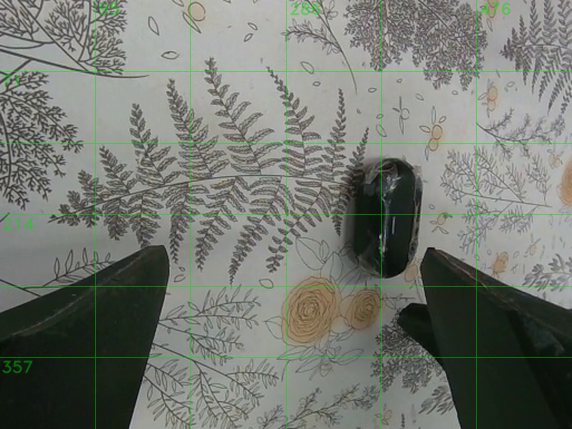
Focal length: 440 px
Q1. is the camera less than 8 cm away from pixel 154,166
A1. No

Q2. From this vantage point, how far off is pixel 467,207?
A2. 30.3 cm

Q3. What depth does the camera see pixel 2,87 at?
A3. 14.9 cm

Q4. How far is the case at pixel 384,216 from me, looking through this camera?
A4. 22.7 cm

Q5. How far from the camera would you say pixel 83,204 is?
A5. 17.0 cm

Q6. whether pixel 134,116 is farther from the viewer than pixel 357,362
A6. No

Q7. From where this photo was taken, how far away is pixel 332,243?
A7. 24.2 cm

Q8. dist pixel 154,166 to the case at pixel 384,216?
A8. 11.7 cm

